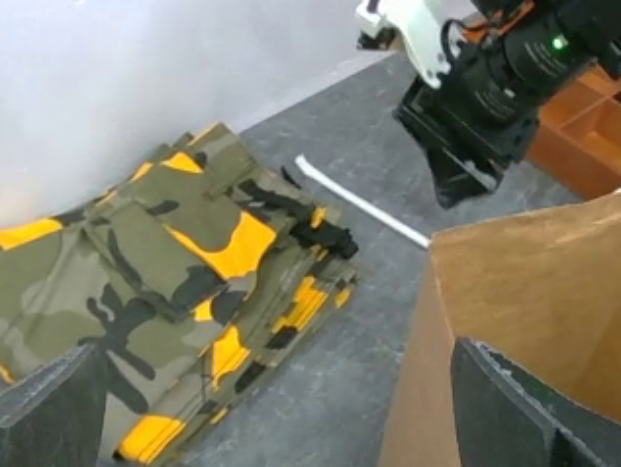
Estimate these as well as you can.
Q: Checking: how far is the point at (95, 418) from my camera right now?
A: 14.0 centimeters.
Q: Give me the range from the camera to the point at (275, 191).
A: 68.9 centimeters.
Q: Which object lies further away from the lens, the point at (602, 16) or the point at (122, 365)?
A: The point at (122, 365).
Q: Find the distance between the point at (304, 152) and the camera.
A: 79.6 centimeters.
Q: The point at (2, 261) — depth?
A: 63.4 centimeters.
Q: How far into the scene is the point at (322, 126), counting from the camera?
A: 82.3 centimeters.
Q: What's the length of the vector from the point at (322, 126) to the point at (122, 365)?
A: 36.7 centimeters.
